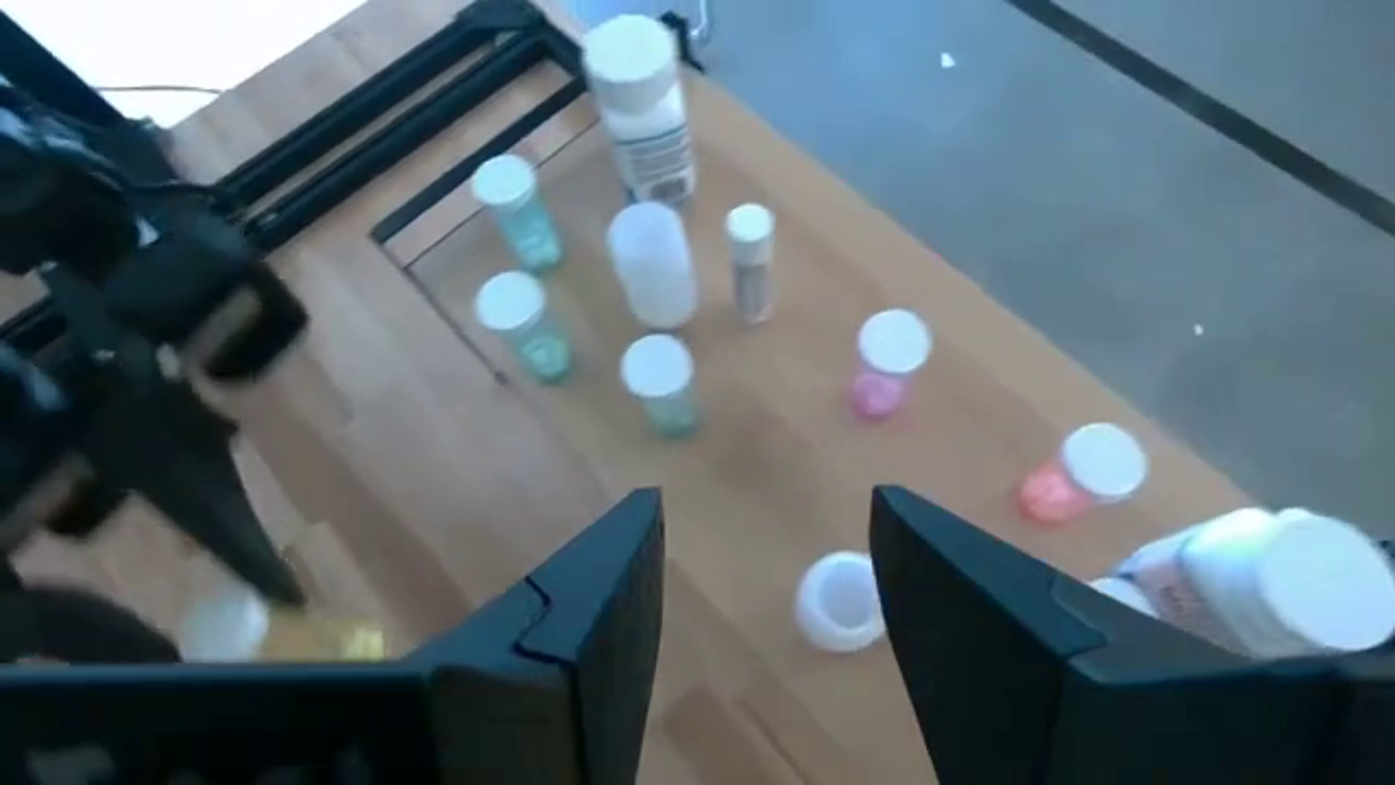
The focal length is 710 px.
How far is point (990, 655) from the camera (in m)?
0.071
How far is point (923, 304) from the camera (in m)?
0.343
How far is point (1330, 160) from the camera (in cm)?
148.1
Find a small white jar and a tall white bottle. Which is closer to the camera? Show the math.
Small white jar: pixel (835, 600), depth ~ 23.6 cm
Tall white bottle: pixel (635, 103), depth ~ 30.9 cm
Compare the depths: 23.6 < 30.9
Closer to the camera: small white jar
